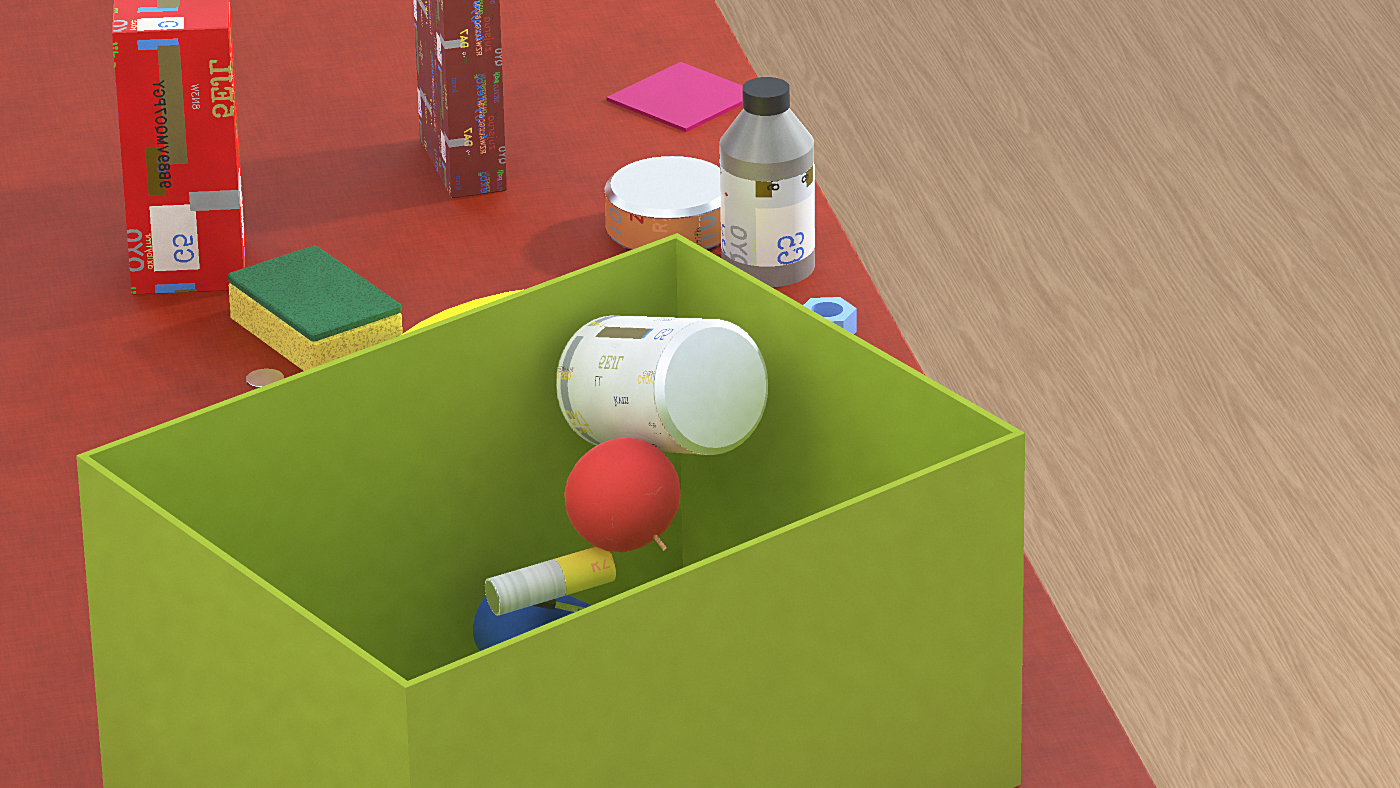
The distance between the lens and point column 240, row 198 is 357 cm.
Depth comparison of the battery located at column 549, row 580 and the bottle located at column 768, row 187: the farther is the bottle.
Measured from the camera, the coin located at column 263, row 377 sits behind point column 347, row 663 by 70 cm.
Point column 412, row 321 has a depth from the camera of 353 cm.
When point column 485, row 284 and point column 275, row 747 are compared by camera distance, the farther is point column 485, row 284.
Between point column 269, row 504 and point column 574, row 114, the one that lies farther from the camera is point column 574, row 114.
